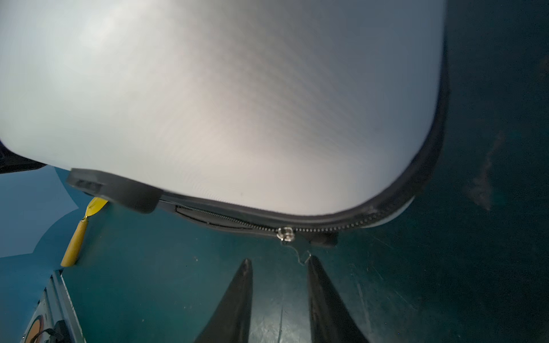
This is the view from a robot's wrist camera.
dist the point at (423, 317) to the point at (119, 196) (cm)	20.0
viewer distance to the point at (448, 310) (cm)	12.9
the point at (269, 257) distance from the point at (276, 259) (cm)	1.0
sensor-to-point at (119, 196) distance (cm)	8.7
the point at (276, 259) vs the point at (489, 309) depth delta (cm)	8.5
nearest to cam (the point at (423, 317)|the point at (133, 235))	point at (423, 317)
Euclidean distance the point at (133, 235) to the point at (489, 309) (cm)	49.1
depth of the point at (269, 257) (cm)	21.0
